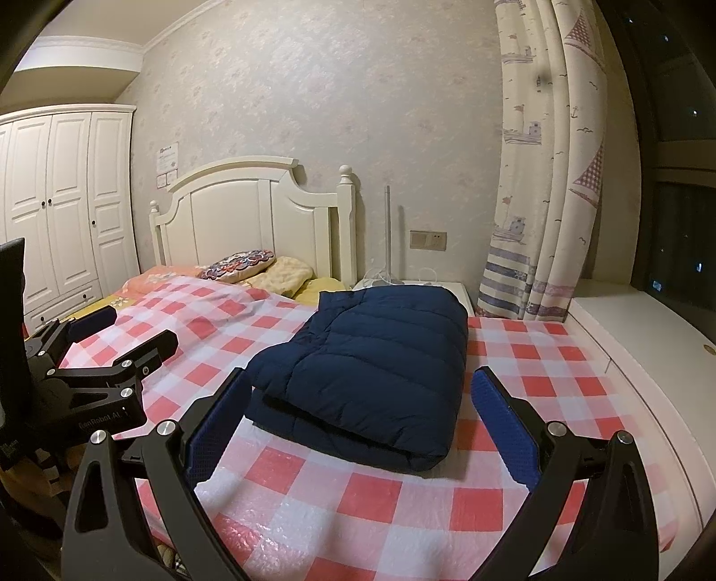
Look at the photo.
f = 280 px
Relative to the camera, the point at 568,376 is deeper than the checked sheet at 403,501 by 15.0 centimeters.
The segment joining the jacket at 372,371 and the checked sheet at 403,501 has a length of 14.9 centimeters.
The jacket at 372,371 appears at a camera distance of 28.7 centimeters.
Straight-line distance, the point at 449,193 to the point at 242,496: 128.4 centimeters.
